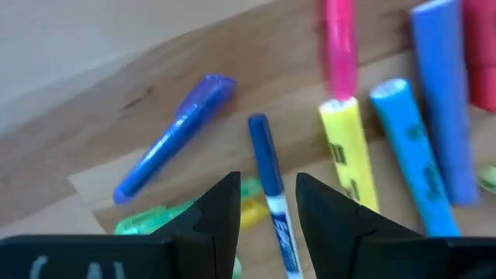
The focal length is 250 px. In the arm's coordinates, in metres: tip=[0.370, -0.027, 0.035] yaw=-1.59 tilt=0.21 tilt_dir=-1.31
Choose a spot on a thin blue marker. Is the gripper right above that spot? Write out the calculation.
Thin blue marker: at (270, 186)
Going straight down, the gripper lands at: (260, 165)
Offset right in the image ≈ 0.006 m
Offset up in the image ≈ -0.013 m
Image right, in the arm's axes = (cos(yaw), sin(yaw)) = (cos(-1.59), sin(-1.59)) = (-0.019, -1.000)
Image up, in the arm's axes = (-sin(yaw), cos(yaw)) = (1.000, -0.019)
Move = offset right × image right + offset up × image up = 0.006 × (-0.019, -1.000) + (-0.013) × (1.000, -0.019) = (-0.013, -0.006) m
Target = tip + move = (0.370, -0.027) + (-0.013, -0.006) = (0.357, -0.033) m
Distance to move = √((-0.013)² + (-0.006)²) = 0.014 m
Lined up (within 0.02 m)? 0.014 < 0.02, so yes
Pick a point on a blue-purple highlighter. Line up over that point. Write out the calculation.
Blue-purple highlighter: at (174, 136)
Going straight down, the gripper lands at: (260, 165)
Offset right in the image ≈ -0.042 m
Offset up in the image ≈ 0.018 m
Image right, in the arm's axes = (cos(yaw), sin(yaw)) = (cos(-1.59), sin(-1.59)) = (-0.019, -1.000)
Image up, in the arm's axes = (-sin(yaw), cos(yaw)) = (1.000, -0.019)
Move = offset right × image right + offset up × image up = -0.042 × (-0.019, -1.000) + 0.018 × (1.000, -0.019) = (0.019, 0.042) m
Target = tip + move = (0.370, -0.027) + (0.019, 0.042) = (0.389, 0.015) m
Distance to move = √(0.019² + 0.042²) = 0.046 m
Lined up before moving (within 0.02 m)? 0.046 ≥ 0.02, so no
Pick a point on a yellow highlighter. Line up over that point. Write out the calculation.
Yellow highlighter: at (346, 147)
Going straight down, the gripper lands at: (260, 165)
Offset right in the image ≈ 0.042 m
Offset up in the image ≈ 0.011 m
Image right, in the arm's axes = (cos(yaw), sin(yaw)) = (cos(-1.59), sin(-1.59)) = (-0.019, -1.000)
Image up, in the arm's axes = (-sin(yaw), cos(yaw)) = (1.000, -0.019)
Move = offset right × image right + offset up × image up = 0.042 × (-0.019, -1.000) + 0.011 × (1.000, -0.019) = (0.010, -0.042) m
Target = tip + move = (0.370, -0.027) + (0.010, -0.042) = (0.380, -0.069) m
Distance to move = √(0.010² + (-0.042)²) = 0.043 m
Lined up before moving (within 0.02 m)? 0.043 ≥ 0.02, so no
